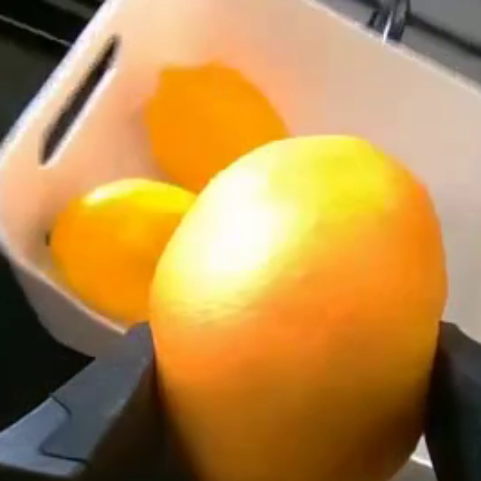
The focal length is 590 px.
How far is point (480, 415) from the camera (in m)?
0.081
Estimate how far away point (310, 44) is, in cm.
22.4
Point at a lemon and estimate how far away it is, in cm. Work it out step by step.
Location: (213, 119)
Opposite edges: (151, 148), (254, 85)
Size in the image = sqrt((254 - 151)**2 + (148 - 85)**2) = 121 px
True size ~ 4.8 cm
Depth = focal length * true size / size in the image = 590 * 4.8 / 121 = 23.4 cm
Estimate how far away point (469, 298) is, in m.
0.237
